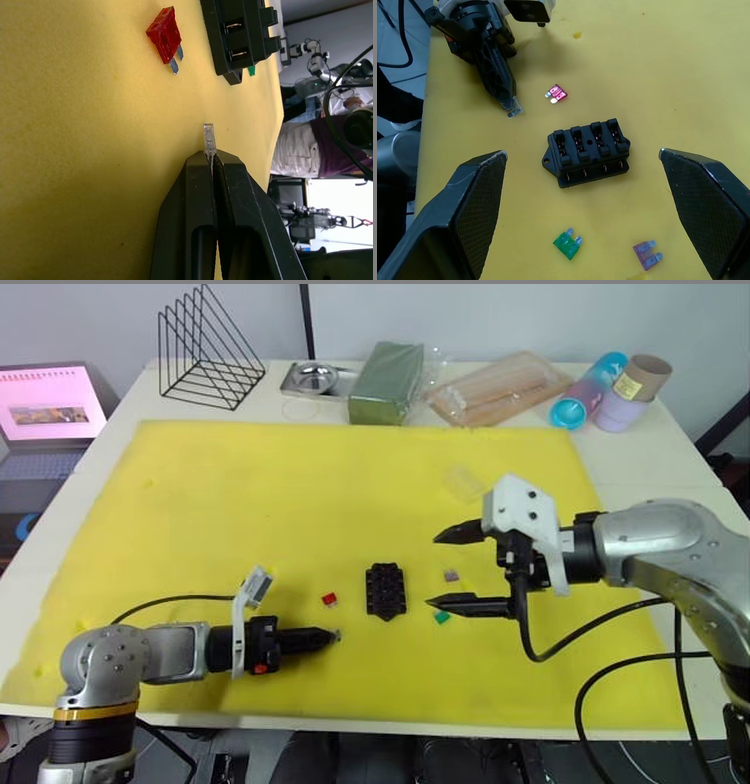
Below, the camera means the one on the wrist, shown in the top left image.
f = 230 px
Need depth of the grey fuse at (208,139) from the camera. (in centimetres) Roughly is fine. Around 11 cm.
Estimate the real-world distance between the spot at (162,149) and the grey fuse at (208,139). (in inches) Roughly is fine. Around 1 in, point to point.
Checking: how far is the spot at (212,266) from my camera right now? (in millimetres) The spot at (212,266) sits about 61 mm away.
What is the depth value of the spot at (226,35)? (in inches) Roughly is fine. It's about 6 in away.
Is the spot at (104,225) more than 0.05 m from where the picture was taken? yes
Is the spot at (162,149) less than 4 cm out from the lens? no
